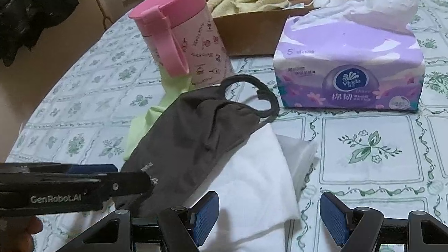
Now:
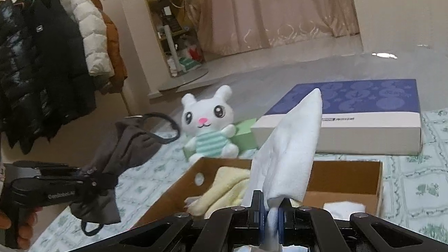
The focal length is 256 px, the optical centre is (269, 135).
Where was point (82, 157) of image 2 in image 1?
[61, 65]
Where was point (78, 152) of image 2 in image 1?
[57, 60]
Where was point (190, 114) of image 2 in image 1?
out of view
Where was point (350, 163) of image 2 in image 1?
out of view
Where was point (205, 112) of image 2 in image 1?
out of view
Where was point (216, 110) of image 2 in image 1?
out of view
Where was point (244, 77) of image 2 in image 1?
out of view
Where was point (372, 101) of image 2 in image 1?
out of view
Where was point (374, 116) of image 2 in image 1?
out of view
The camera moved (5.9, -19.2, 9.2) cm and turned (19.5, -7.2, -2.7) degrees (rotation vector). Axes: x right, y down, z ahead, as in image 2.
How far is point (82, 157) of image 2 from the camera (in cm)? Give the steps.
Match in image 1: (61, 65)
Lens distortion: too large to triangulate
Depth by eye ~ 124.3 cm
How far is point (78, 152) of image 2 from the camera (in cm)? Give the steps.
Match in image 1: (57, 60)
Lens distortion: too large to triangulate
Depth by eye ~ 121.4 cm
